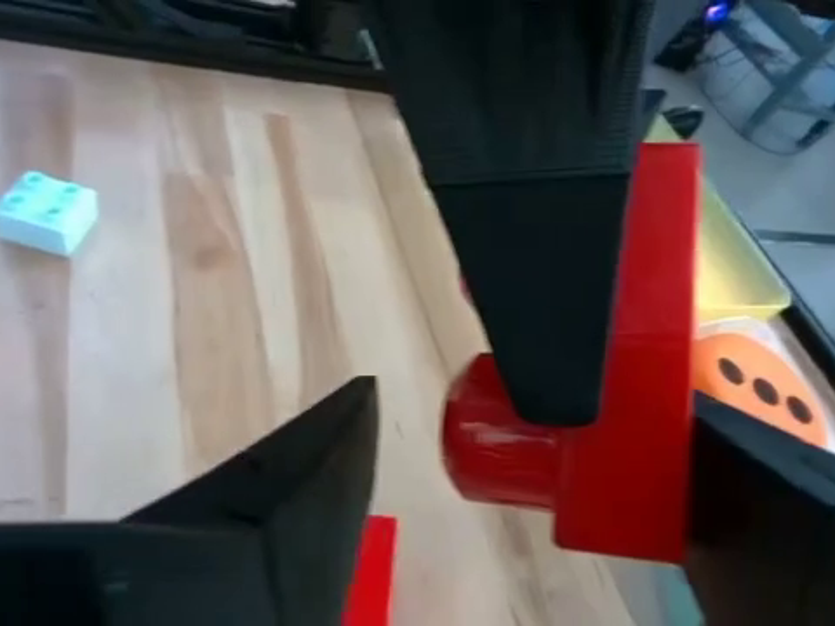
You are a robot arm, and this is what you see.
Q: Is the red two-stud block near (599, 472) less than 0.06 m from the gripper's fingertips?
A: Yes
